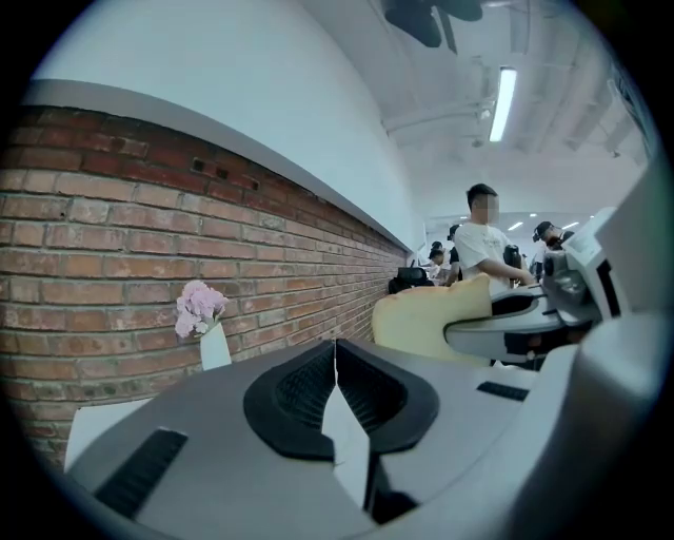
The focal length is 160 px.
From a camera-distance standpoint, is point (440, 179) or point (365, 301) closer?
point (365, 301)

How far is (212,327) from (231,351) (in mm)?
167

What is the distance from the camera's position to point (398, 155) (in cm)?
196.9

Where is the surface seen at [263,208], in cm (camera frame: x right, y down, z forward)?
(-24.9, -20.1, 50.1)

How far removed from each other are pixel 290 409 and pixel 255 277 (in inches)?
19.06

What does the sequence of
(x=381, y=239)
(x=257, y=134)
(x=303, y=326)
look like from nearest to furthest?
(x=257, y=134)
(x=303, y=326)
(x=381, y=239)

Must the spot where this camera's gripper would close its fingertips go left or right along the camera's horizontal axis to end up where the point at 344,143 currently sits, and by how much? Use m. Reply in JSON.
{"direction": "right", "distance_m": 0.034}

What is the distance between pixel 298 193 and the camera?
0.63 meters

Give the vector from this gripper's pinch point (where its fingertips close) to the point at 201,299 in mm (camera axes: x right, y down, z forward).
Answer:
(-281, 12, 153)

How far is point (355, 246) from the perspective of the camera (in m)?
1.08

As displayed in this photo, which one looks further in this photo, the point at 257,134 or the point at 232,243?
the point at 232,243

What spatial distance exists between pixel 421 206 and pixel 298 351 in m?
3.88

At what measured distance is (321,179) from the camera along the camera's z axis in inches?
21.49

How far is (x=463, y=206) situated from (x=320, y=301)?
3556 mm

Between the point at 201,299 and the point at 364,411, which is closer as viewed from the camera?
the point at 364,411

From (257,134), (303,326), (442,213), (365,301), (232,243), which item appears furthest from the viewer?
(442,213)

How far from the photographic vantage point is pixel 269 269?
1.715ft

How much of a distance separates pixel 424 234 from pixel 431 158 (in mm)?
1764

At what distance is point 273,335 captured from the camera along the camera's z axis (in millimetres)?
526

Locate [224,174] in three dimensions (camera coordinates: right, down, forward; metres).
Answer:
(-0.331, -0.274, 0.376)

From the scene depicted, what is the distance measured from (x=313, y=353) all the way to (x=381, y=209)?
1210mm

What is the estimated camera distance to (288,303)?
58.9cm

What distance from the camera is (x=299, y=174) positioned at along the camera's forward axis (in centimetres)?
50.3

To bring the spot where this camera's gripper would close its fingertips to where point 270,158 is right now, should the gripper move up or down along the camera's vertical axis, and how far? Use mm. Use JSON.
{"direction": "up", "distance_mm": 379}

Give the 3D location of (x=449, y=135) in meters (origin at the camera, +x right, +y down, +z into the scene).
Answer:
(1.637, -1.907, 1.621)

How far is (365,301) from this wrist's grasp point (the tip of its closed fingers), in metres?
1.16

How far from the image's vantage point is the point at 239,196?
42.5 centimetres
